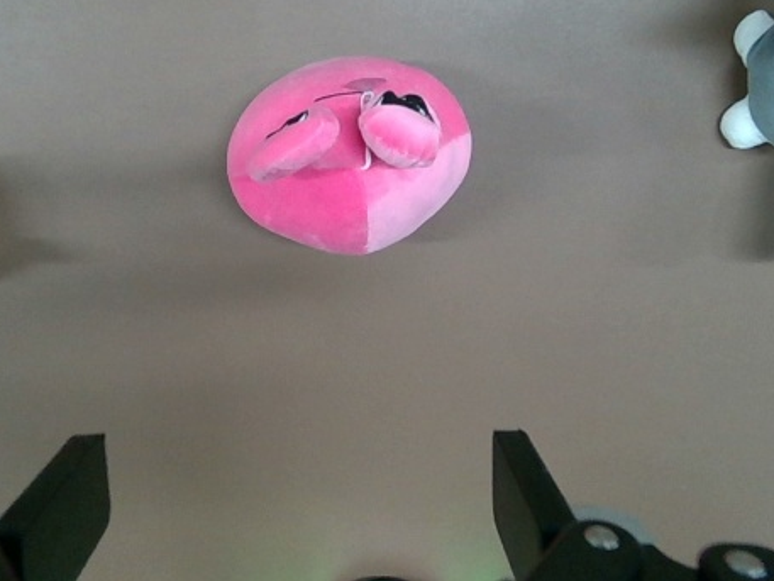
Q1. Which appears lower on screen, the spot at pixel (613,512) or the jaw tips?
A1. the spot at pixel (613,512)

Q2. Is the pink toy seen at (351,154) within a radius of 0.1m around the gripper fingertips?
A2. no

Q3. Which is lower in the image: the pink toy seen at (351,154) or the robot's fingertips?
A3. the robot's fingertips

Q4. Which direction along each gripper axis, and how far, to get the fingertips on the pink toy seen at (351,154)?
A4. 0.018m to the right, then 0.062m up, then 0.270m forward

